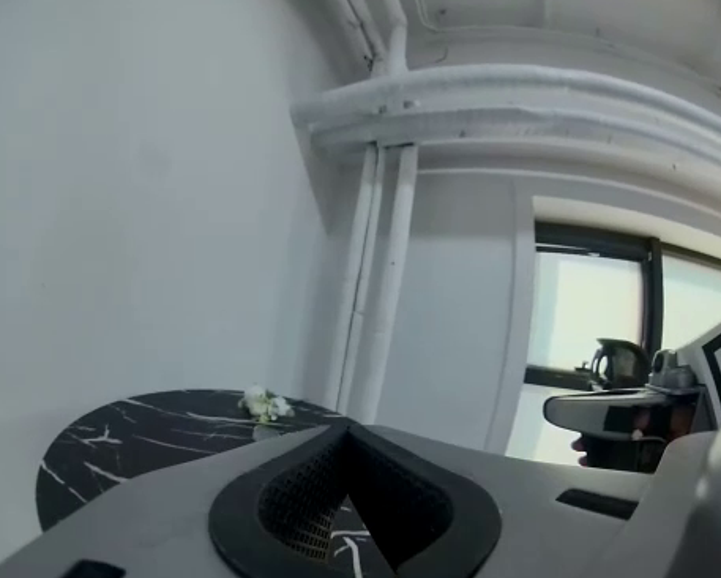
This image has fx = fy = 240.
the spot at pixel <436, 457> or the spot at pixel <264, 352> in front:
spot at pixel <436, 457>
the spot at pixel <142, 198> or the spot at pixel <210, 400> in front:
spot at pixel <142, 198>
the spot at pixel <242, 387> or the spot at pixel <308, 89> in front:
spot at pixel <242, 387>
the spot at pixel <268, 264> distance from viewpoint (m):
0.992
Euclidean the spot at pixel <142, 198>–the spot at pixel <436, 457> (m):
0.825
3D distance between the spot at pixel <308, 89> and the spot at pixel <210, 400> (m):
1.548
